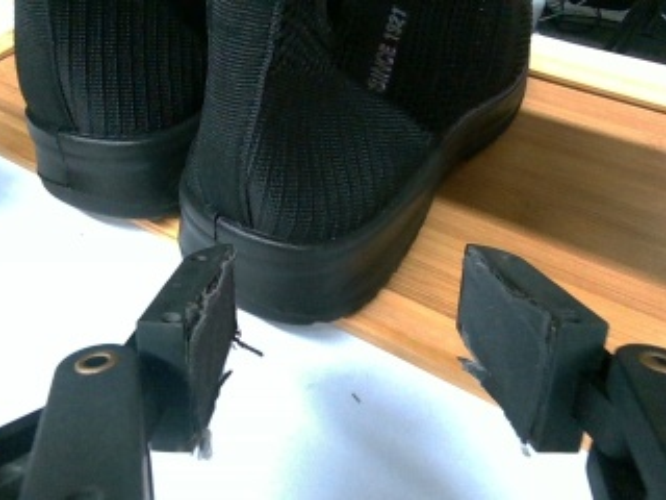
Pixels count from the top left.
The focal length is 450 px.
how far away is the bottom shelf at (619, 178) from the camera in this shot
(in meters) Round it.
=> 0.23
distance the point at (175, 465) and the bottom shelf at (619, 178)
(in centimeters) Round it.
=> 24
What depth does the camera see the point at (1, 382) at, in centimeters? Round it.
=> 16
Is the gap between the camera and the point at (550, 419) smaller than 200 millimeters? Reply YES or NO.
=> YES
